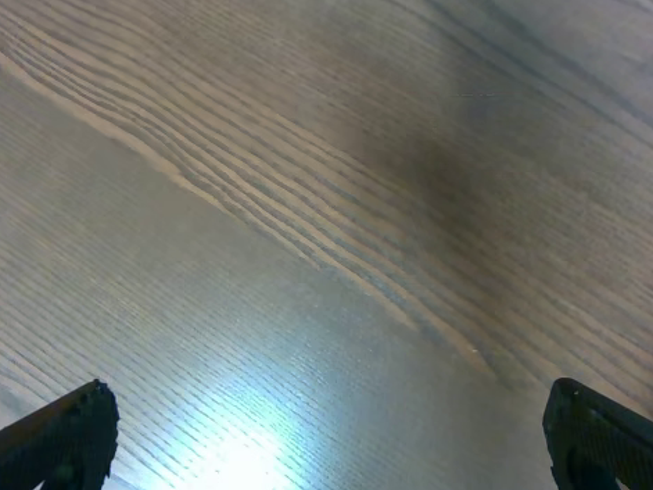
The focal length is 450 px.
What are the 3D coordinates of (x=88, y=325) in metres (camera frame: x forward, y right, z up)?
(0.311, -0.167, -0.056)

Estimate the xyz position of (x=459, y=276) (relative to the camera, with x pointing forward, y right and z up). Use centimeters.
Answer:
(30.9, 9.1, -2.2)

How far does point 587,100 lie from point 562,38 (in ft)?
0.165

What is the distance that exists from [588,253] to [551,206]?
0.041 m

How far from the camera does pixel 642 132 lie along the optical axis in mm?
319

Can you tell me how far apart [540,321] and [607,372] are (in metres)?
0.055

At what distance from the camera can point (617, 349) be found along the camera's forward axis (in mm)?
301

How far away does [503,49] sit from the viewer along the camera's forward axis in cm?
32.8

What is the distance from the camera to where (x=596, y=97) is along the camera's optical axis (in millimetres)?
322

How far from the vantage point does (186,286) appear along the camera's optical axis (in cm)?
31.3

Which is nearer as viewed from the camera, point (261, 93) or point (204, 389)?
point (204, 389)

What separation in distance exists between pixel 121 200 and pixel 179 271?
2.67 inches

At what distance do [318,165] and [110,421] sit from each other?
0.247 metres

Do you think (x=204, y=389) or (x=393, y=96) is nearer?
(x=204, y=389)

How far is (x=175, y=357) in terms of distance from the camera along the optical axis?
1.007 feet

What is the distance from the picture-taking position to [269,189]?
1.048ft

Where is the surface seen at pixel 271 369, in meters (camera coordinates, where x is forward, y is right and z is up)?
(0.304, -0.038, -0.084)

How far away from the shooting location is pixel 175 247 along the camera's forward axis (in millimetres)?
316

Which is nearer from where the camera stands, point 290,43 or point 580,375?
point 580,375

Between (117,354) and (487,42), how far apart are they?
346 mm

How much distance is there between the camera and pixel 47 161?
0.326 m
